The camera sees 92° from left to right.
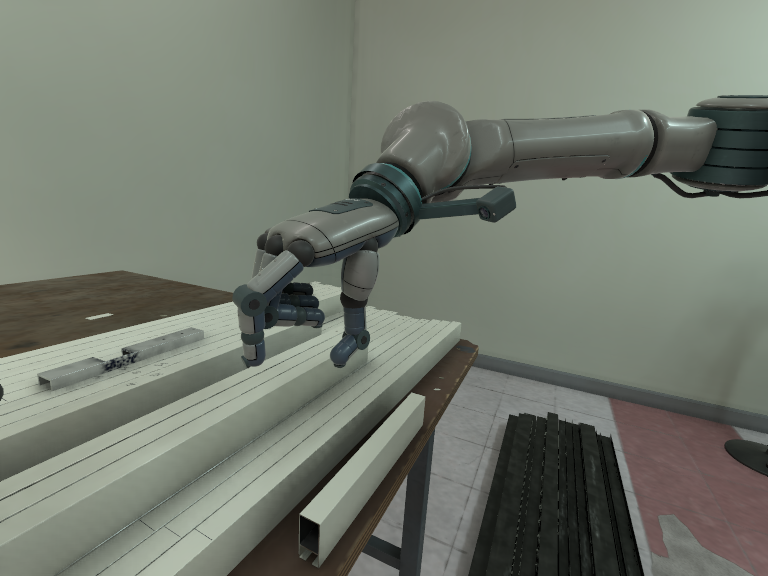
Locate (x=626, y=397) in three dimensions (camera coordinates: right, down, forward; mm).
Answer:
(1511, 682, 2310)

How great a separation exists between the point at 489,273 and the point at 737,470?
155.6cm

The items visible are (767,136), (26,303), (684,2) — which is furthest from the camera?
(684,2)

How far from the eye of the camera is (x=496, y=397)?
7.422ft

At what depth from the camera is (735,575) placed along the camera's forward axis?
3.934ft

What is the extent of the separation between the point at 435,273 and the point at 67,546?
2565mm

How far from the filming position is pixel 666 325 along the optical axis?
2.170 metres

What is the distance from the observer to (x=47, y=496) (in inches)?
9.07

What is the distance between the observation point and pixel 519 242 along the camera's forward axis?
243.4cm

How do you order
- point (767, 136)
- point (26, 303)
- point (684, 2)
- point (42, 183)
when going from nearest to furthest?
point (767, 136) < point (26, 303) < point (42, 183) < point (684, 2)

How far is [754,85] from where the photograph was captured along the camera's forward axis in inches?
72.68

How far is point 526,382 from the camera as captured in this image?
8.172ft

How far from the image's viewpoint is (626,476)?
163.3 cm

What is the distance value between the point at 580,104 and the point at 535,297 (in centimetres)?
117.9

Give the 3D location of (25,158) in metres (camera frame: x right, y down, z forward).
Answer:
(-1.116, -0.403, 1.154)

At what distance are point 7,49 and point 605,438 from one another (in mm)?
2648

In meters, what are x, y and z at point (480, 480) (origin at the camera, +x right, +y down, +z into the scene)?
(0.404, 0.807, 1.553)

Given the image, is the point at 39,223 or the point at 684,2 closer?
the point at 39,223

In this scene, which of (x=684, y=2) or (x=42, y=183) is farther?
(x=684, y=2)

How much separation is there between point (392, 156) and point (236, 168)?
1.832 m

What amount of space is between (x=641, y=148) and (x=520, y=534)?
125.7 centimetres

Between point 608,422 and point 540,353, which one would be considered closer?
point 608,422

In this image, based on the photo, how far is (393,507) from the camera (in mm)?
1385
